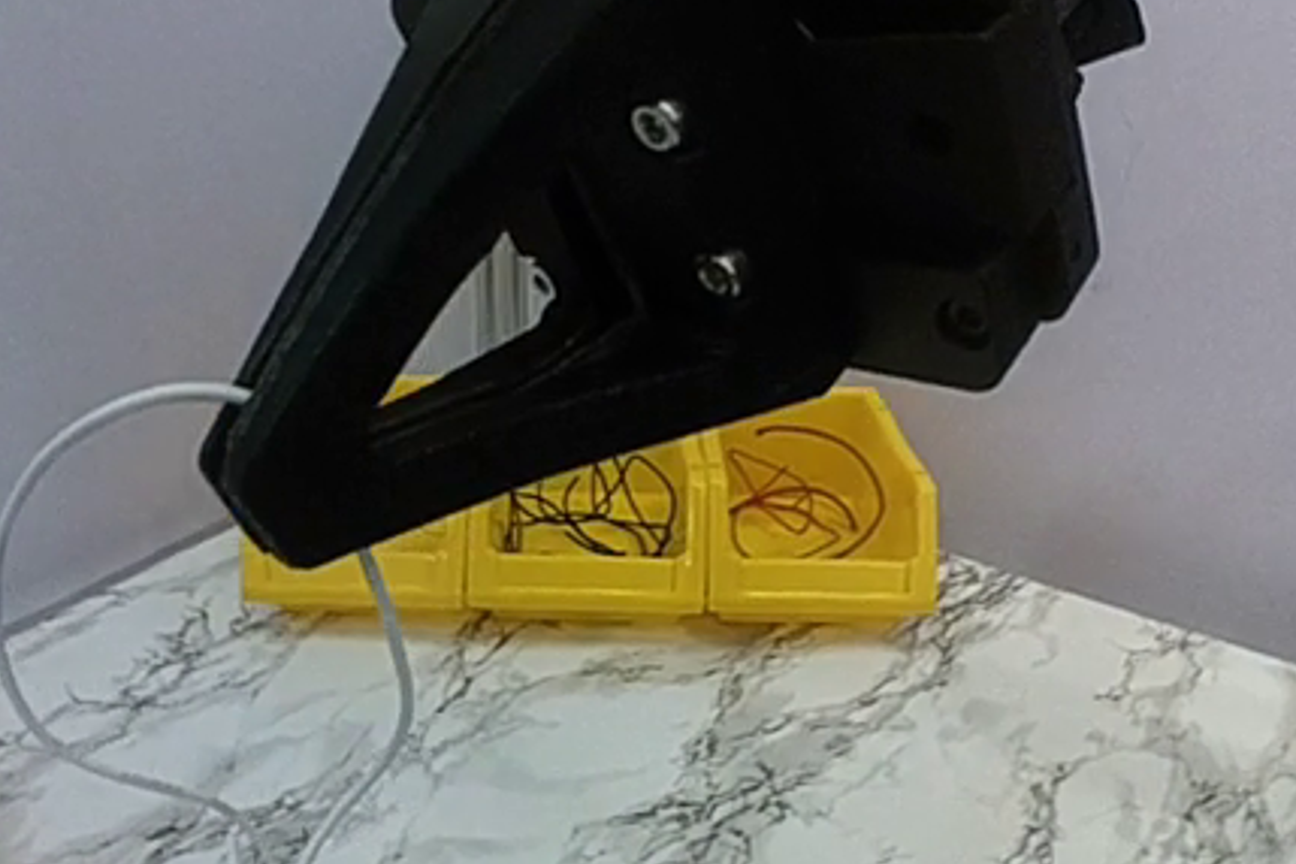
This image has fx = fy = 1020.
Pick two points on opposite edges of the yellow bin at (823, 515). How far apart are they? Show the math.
Actual span ≈ 12.0 cm
Opposite edges: (707, 509), (933, 502)
Span in the image = √((933 − 707)² + (509 − 502)²) = 226 px
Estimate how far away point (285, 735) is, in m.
0.441
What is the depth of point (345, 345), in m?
0.103
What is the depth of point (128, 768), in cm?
40.6
